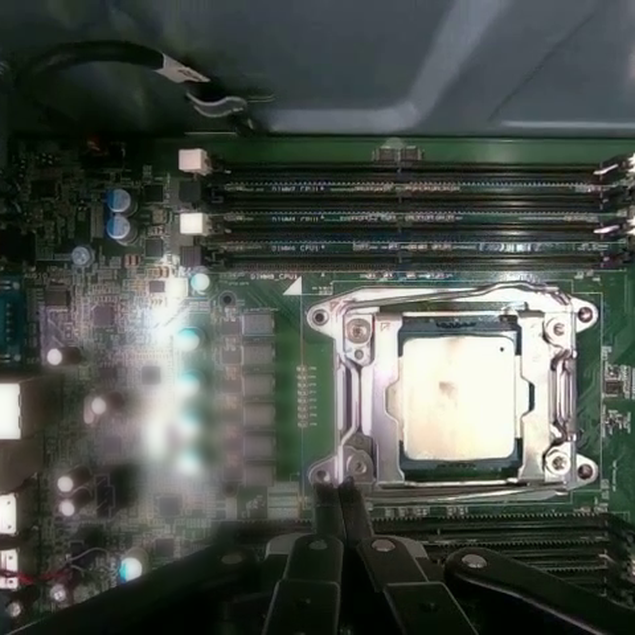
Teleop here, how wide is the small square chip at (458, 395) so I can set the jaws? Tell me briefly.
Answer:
From the image, the width of the small square chip at (458, 395) is estimated at 44mm.
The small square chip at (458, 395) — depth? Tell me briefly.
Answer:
The small square chip at (458, 395) appears at a camera distance of 177mm.
